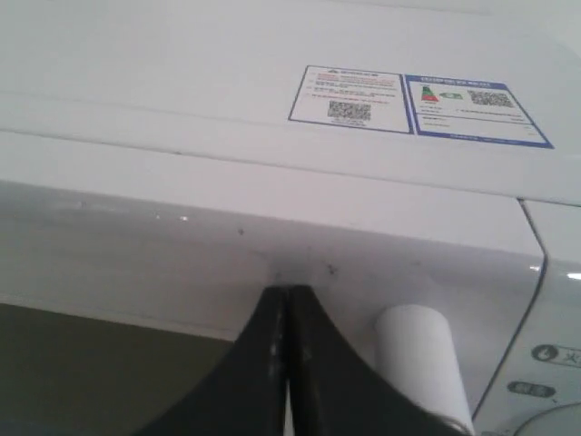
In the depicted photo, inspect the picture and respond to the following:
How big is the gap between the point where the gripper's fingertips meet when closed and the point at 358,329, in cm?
2.0

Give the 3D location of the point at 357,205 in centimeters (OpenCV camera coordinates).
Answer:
(1.8, 0.2, 11.8)

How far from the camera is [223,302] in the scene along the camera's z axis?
0.126 m

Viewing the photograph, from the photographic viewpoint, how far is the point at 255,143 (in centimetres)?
14.5

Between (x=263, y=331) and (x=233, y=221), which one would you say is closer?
(x=263, y=331)

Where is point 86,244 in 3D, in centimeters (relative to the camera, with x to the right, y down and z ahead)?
(-5.5, 1.3, 12.2)

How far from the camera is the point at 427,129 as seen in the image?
6.37 inches

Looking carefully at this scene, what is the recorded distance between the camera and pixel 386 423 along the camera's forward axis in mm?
61

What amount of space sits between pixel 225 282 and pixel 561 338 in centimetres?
8.8

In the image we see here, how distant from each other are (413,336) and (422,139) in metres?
0.074

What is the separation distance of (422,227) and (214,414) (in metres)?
0.070

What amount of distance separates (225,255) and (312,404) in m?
0.055

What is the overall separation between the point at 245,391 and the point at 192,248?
5.3 centimetres

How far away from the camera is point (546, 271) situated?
0.107 meters

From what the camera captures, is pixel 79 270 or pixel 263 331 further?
pixel 79 270

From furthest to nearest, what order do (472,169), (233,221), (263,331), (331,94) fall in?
(331,94), (472,169), (233,221), (263,331)

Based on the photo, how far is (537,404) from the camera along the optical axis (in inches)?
5.13

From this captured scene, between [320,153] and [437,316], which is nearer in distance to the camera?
[437,316]

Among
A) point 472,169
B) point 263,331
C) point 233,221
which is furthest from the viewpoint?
point 472,169

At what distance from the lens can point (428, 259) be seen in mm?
109

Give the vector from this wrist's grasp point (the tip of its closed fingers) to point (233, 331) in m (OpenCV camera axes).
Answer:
(-0.016, 0.007, 0.012)

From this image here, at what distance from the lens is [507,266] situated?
0.353ft

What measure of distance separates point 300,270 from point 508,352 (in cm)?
6.1

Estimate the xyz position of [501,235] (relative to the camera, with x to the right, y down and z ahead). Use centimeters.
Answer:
(5.3, 0.9, 11.3)

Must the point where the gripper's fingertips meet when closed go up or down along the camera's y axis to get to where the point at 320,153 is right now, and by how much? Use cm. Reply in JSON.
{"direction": "up", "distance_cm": 4.6}

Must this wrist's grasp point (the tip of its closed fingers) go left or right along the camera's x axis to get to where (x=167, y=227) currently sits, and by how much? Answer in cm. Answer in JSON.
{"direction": "left", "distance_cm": 3.1}

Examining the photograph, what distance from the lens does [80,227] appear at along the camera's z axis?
12.0cm
